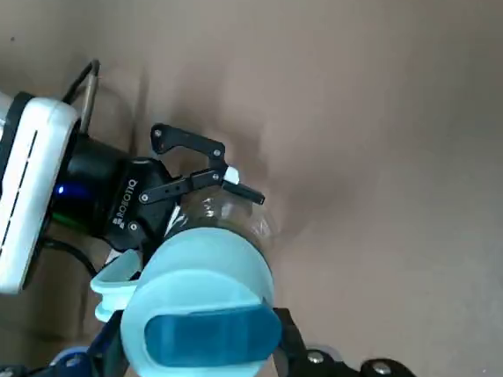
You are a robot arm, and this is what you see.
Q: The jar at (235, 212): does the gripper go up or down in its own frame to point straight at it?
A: Up.
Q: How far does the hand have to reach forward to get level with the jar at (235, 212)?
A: About 10.0 centimetres.
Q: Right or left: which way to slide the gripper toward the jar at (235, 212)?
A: Right.
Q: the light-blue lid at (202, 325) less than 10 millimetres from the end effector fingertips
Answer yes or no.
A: No.
